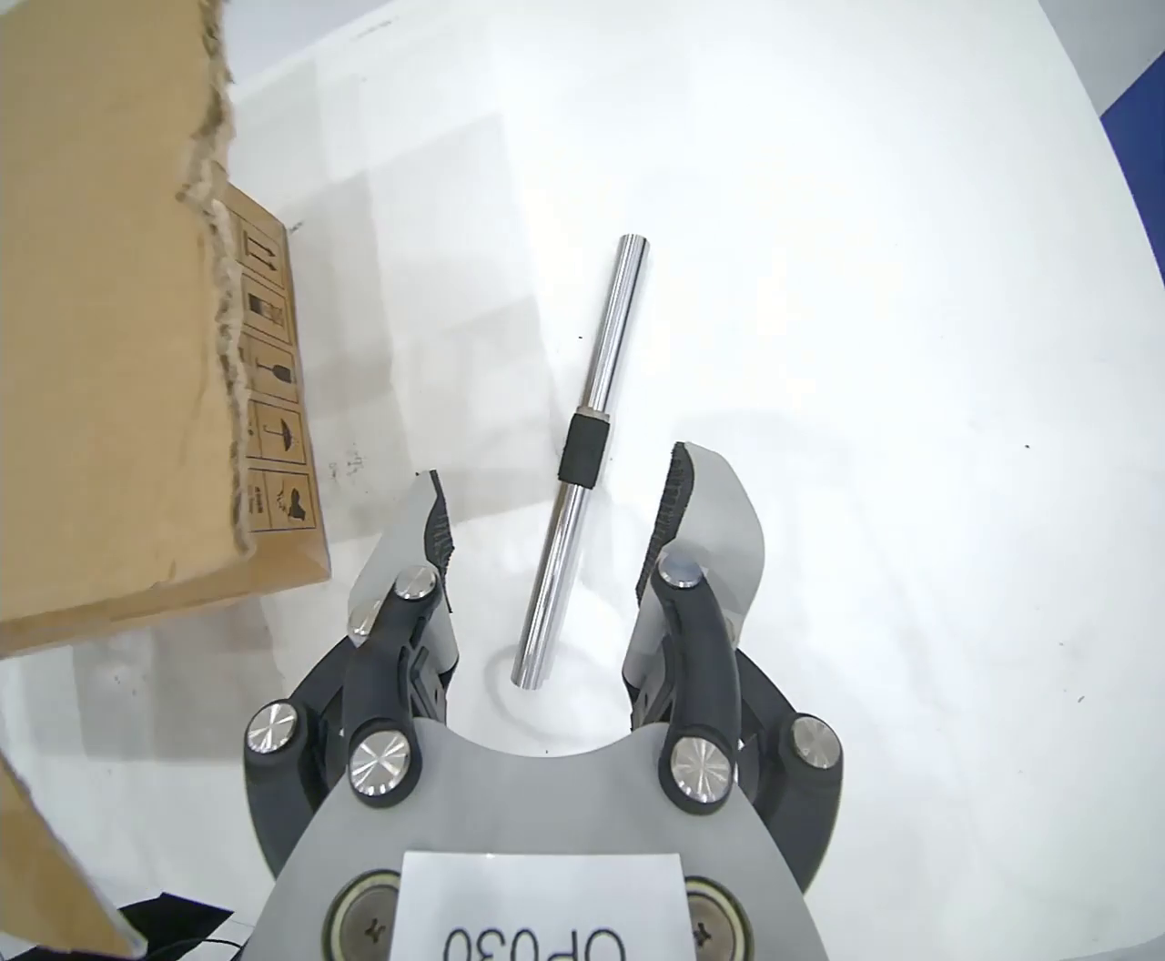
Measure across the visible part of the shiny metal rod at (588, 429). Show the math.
Real span ≈ 22.2 cm
Edge pixels: (525, 688), (637, 235)
Apparent span = √((637 − 525)² + (688 − 235)²) = 467 px
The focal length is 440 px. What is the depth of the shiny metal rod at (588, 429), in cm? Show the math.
Distance = focal length × real span ÷ apparent span = 440 × 22.2 ÷ 467 = 20.9 cm
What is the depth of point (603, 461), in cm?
21.4
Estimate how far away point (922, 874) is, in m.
0.167
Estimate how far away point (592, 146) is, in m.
0.225
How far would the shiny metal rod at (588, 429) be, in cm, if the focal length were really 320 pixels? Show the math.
Distance = focal length × real span ÷ apparent span = 320 × 22.2 ÷ 467 = 15.2 cm
